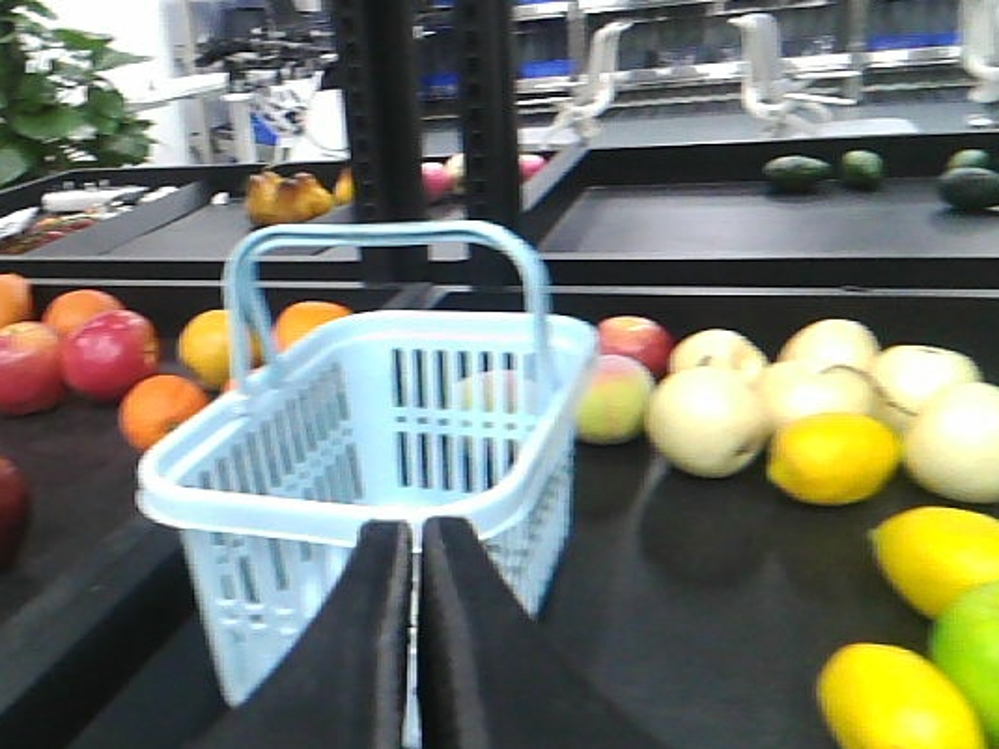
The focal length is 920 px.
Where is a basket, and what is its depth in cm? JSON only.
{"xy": [398, 413], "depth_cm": 67.4}
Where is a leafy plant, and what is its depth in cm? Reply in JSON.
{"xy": [4, 96], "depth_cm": 282.0}
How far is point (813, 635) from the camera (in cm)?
52.4
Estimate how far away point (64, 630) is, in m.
0.484
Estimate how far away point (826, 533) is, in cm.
61.8
